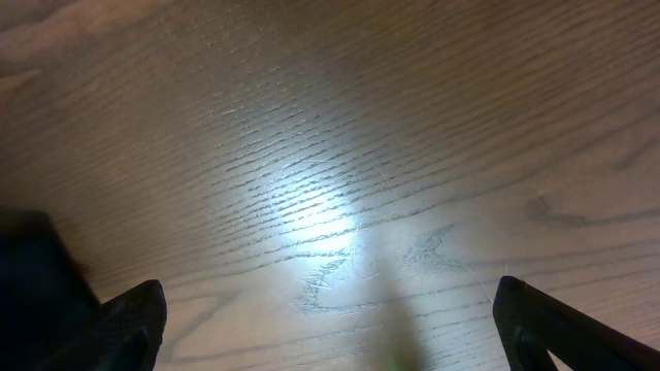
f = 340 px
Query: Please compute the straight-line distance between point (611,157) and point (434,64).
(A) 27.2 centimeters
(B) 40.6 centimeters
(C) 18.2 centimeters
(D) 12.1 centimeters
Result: (D) 12.1 centimeters
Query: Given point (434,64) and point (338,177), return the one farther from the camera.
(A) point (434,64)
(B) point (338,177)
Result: (B) point (338,177)
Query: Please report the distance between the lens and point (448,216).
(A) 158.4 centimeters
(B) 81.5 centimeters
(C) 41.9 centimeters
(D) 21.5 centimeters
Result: (D) 21.5 centimeters
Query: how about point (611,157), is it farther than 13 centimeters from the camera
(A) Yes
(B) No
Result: (A) Yes
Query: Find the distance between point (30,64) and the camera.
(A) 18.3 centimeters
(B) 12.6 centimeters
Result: (A) 18.3 centimeters
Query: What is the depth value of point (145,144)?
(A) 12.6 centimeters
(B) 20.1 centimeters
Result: (B) 20.1 centimeters
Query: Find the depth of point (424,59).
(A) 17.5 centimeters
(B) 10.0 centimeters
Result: (A) 17.5 centimeters
